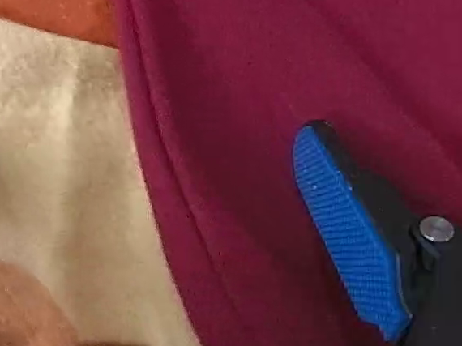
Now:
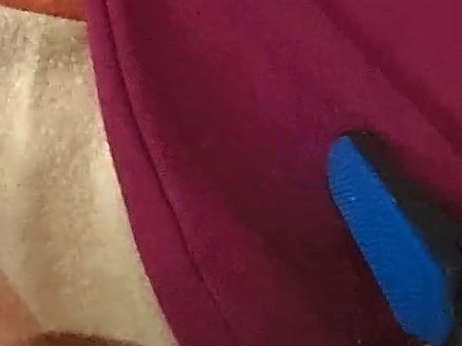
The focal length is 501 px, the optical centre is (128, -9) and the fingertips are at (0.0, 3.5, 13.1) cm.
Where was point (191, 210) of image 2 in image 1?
[213, 225]
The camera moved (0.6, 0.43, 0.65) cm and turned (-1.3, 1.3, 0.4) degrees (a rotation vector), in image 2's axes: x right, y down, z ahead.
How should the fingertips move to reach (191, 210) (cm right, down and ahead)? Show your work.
Same point in image 1: (213, 225)
Lens distortion: too large to triangulate
Depth by eye ≈ 10.1 cm
Right of the camera ≈ 1.4 cm
Down from the camera ≈ 4.8 cm
Offset = (right, down, depth) - fingertips = (1.4, 4.8, 10.1) - (0.0, 3.5, 13.1) = (1.4, 1.3, -3.0) cm
Between the fingers? maybe
